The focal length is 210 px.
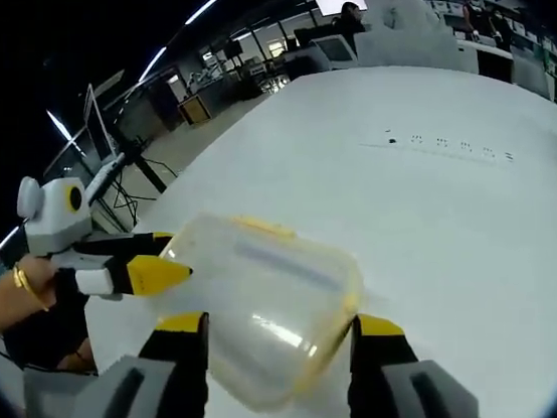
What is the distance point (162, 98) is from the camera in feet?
13.923

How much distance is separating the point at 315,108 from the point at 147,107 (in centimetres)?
547.2

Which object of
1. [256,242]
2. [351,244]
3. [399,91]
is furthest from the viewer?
[399,91]

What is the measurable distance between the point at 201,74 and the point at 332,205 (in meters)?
5.137

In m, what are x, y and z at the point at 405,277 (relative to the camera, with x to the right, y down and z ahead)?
(0.111, 0.059, 0.153)

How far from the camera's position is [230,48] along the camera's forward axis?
3226mm

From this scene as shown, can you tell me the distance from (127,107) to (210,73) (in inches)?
89.63

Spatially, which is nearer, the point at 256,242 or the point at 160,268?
the point at 160,268

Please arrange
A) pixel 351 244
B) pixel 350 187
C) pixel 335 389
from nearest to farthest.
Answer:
pixel 335 389
pixel 351 244
pixel 350 187

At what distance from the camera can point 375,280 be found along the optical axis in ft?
0.541

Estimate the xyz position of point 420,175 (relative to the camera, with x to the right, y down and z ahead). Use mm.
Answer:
(178, -42, 219)

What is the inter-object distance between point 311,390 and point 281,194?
24.1 centimetres

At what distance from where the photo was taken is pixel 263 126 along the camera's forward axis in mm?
525

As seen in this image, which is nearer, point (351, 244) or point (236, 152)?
point (351, 244)

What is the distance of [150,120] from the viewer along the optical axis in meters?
4.288

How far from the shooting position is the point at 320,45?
161.5 centimetres

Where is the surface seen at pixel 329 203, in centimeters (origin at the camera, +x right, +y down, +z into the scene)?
(6.1, -0.6, 25.0)

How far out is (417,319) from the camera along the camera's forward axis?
4.90 inches

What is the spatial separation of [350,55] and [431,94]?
1.577 m

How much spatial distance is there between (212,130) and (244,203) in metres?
3.493

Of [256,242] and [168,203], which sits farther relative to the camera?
[168,203]

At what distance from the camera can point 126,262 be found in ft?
0.402

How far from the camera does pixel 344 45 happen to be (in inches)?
54.39
